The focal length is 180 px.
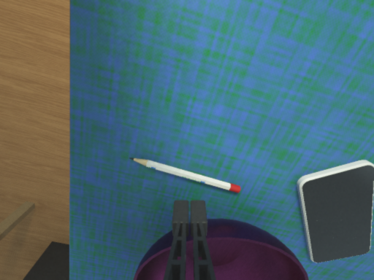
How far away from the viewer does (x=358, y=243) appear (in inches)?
8.67

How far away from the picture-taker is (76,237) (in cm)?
24.1

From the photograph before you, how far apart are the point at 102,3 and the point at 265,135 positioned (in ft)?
0.569

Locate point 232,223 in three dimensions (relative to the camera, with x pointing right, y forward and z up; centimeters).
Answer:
(4.5, 17.4, -8.2)

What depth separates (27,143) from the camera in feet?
3.247

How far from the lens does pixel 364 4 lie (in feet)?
0.415

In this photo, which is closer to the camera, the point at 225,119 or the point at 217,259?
the point at 225,119

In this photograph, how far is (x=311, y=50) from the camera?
14.0 cm

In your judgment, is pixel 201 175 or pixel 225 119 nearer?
pixel 225 119

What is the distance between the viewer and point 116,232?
0.235 metres

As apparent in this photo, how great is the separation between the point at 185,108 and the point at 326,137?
0.457 feet

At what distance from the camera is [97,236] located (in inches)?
9.40

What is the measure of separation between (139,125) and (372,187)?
9.73 inches

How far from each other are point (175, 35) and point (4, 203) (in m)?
1.694

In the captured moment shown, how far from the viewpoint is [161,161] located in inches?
7.32

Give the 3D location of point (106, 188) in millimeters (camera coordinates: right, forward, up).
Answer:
(-93, 204, -56)

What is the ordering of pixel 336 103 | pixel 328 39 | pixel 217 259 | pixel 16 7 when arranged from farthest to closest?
pixel 16 7 > pixel 217 259 > pixel 336 103 > pixel 328 39
